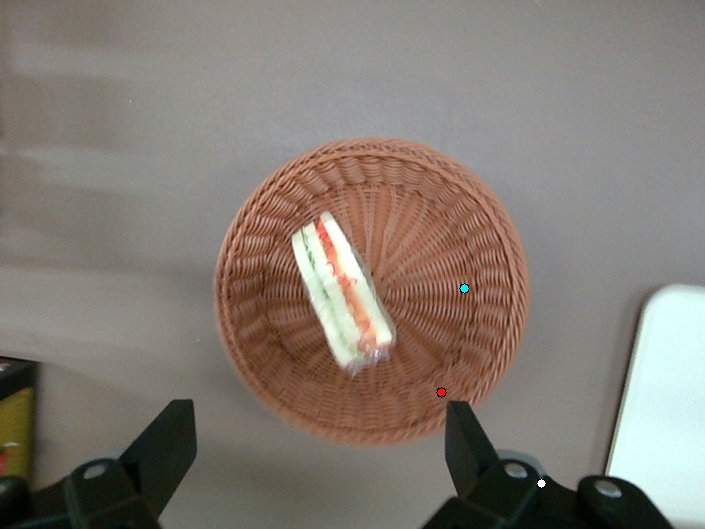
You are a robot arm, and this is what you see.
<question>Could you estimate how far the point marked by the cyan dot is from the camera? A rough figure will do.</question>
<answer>17 inches</answer>
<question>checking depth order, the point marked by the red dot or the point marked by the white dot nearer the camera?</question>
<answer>the point marked by the white dot</answer>
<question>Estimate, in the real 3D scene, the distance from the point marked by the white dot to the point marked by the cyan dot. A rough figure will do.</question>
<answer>14 inches</answer>
